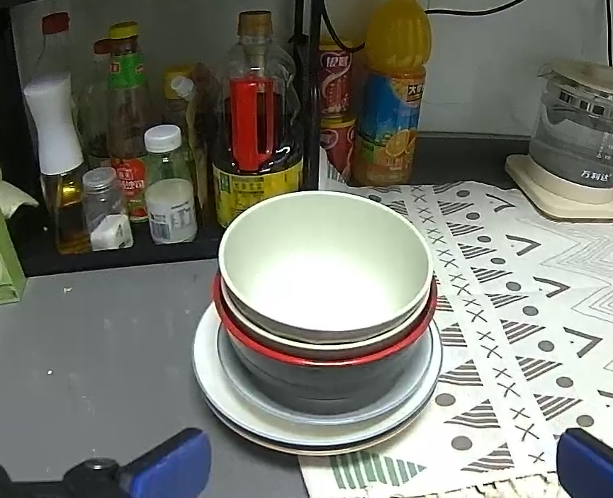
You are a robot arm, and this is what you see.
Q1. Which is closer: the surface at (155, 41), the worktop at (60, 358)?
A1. the worktop at (60, 358)

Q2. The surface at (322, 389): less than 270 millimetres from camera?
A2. no

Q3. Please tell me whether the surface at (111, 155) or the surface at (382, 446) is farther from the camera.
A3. the surface at (111, 155)

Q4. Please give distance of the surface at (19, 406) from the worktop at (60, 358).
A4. 65 millimetres

